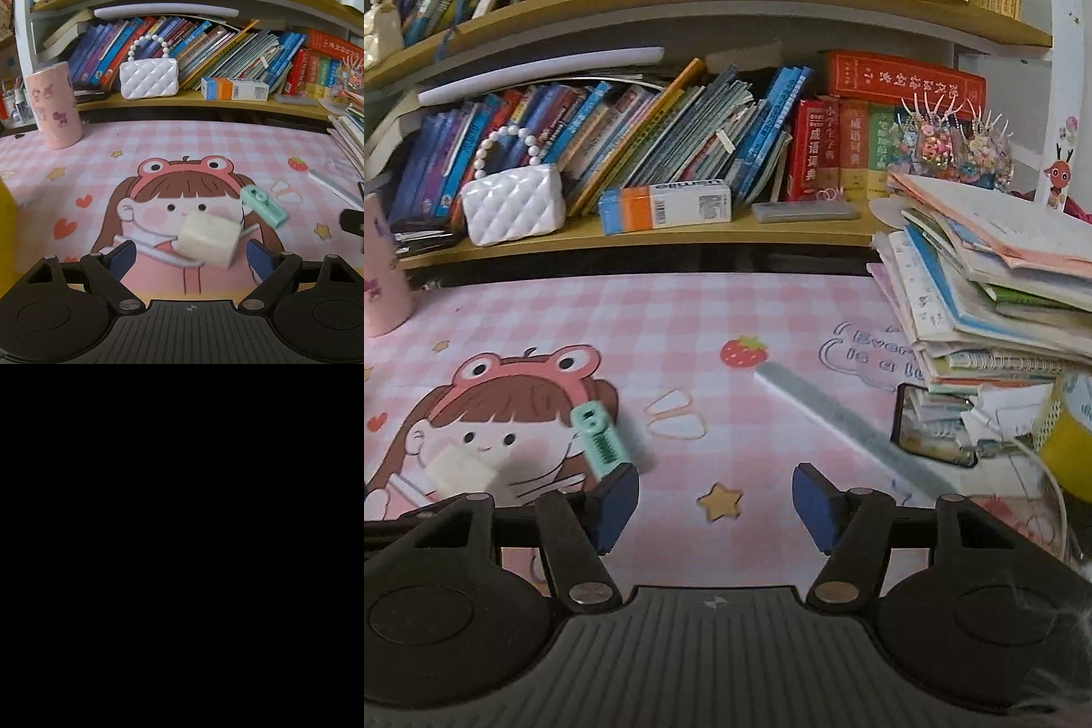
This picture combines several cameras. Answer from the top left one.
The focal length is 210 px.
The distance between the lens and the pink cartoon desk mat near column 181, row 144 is 0.364 m.
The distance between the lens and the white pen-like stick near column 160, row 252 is 0.212 m.
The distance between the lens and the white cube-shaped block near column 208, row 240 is 0.184 m.
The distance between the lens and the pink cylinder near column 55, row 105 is 0.301 m.
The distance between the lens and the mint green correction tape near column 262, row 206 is 0.241 m.
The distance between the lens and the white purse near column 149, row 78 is 0.394 m.
